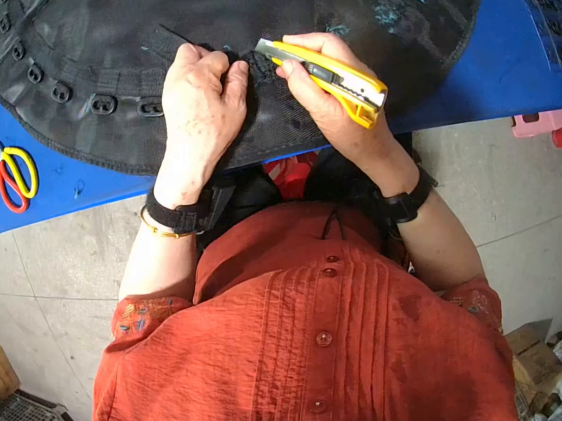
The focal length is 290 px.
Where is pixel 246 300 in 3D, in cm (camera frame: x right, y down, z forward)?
(-2.7, 7.5, 22.6)

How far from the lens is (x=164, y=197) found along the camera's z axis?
0.259 metres

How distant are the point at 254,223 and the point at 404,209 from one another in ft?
0.712

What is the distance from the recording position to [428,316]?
0.654ft

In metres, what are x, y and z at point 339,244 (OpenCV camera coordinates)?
(0.071, 0.041, 0.337)

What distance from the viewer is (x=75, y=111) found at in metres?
0.289

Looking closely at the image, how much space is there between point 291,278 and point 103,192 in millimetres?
278

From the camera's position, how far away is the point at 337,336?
213mm

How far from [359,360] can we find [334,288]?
0.066m

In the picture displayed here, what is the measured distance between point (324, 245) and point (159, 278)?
0.198 meters

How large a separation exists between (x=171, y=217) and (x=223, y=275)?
0.137m

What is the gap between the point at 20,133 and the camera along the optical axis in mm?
287

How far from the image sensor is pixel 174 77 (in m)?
0.241

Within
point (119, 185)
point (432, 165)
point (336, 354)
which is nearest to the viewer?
point (336, 354)

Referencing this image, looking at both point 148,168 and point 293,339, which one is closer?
point 293,339

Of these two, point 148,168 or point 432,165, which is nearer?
point 148,168

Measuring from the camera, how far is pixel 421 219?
0.939 ft

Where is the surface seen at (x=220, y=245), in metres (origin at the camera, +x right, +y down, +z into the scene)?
(-0.091, 0.054, 0.425)

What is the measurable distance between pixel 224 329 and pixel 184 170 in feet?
0.475

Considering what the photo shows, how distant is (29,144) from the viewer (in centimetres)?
29.4

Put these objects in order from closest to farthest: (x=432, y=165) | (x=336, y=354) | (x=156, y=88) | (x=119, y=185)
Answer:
(x=336, y=354)
(x=156, y=88)
(x=119, y=185)
(x=432, y=165)

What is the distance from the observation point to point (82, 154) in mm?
304
